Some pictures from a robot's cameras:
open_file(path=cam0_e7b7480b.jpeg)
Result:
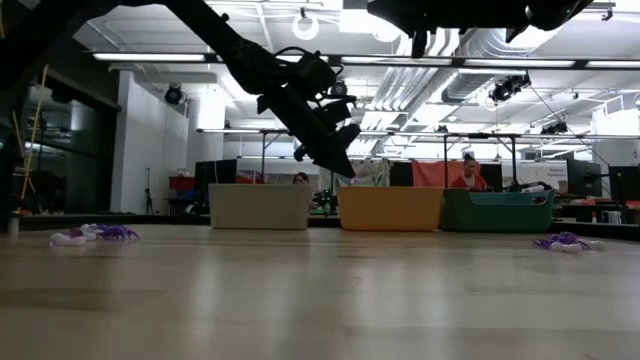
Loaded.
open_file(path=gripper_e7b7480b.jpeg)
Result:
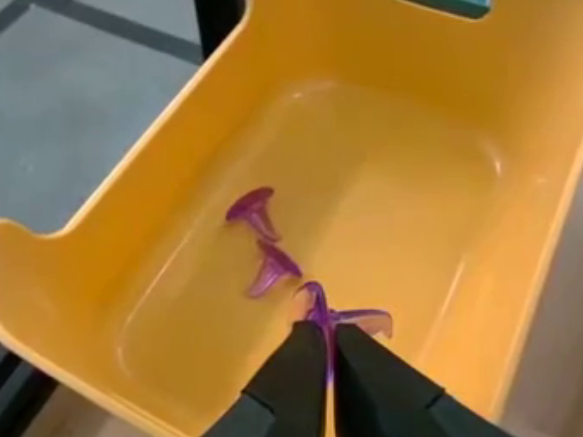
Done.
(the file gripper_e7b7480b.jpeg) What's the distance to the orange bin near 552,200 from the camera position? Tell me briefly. Along the camera's viewing axis, the orange bin near 552,200 is 6.2 in out.
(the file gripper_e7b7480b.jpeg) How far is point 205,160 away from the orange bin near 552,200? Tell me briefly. The direct distance between point 205,160 and the orange bin near 552,200 works out to 5.4 in.
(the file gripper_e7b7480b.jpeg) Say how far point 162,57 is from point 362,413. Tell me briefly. Point 162,57 and point 362,413 are 61.5 in apart.
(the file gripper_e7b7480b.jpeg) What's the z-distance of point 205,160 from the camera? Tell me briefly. Point 205,160 has a depth from the camera of 9.3 in.
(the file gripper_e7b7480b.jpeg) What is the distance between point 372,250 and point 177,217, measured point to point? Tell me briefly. Point 177,217 lies at a distance from point 372,250 of about 3.2 in.
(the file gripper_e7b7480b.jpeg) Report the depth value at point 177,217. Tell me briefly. The distance from the camera to point 177,217 is 9.1 in.
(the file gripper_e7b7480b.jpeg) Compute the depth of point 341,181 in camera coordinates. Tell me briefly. In camera coordinates, point 341,181 has a depth of 9.8 in.
